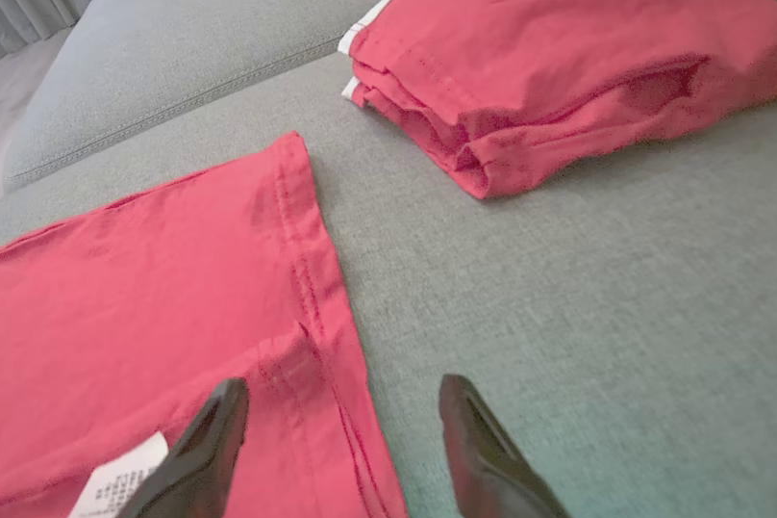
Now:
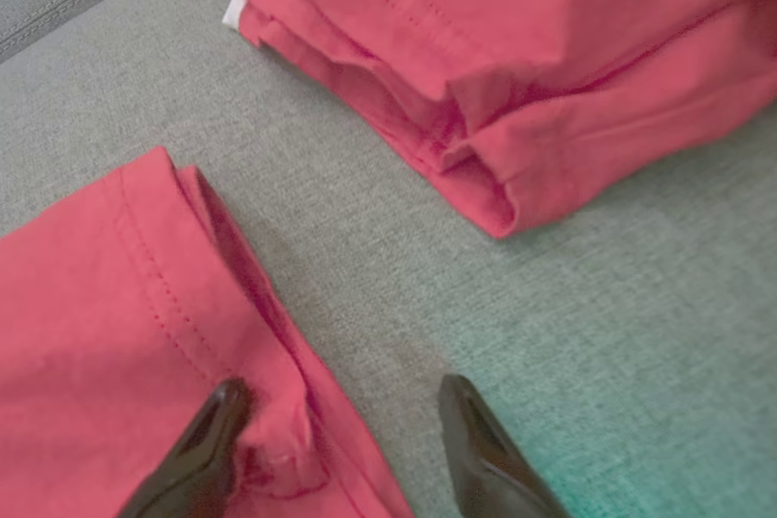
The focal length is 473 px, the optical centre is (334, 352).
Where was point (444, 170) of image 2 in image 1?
[457, 168]
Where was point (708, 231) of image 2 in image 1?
[602, 203]
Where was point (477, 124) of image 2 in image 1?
[474, 137]
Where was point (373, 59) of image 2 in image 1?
[425, 107]
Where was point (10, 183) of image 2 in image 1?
[195, 168]
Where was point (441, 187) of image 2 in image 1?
[455, 177]
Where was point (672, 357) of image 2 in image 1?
[568, 258]
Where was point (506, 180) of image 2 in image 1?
[485, 163]
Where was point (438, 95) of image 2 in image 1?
[454, 122]
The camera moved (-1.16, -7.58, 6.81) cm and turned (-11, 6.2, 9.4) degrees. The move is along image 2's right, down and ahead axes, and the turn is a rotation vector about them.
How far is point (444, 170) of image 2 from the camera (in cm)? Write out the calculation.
Same point in image 1: (457, 168)
Lens distortion: small
Without the rotation = (457, 168) rotated by (11, -6.2, -9.4) degrees = (372, 43)
Disparity in y = 43 - 170 = -127 px
Pixels from centre = 43 - 352 = -309 px
Depth = (focal length * move down - pixels from centre * move ahead) / disparity = (473 * (-7.58) - (-309) * 6.81) / (-127) = (-3585.34 - (-2104.29)) / (-127) = -1481.05 / (-127) = 11.7 cm
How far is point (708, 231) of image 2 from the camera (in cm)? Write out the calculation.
Same point in image 1: (602, 203)
Lens distortion: too large to triangulate
Depth ≈ 9.7 cm
